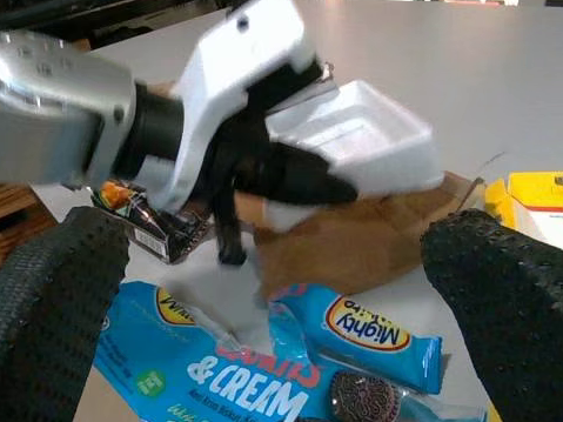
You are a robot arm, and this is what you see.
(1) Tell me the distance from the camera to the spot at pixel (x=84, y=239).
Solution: That's 7.9cm.
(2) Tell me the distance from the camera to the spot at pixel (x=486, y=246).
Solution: That's 8.4cm.
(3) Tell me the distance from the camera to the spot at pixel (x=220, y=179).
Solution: That's 23.4cm.
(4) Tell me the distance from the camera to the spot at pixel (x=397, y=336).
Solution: That's 23.7cm.
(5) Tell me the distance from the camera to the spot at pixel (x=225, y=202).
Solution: That's 24.0cm.
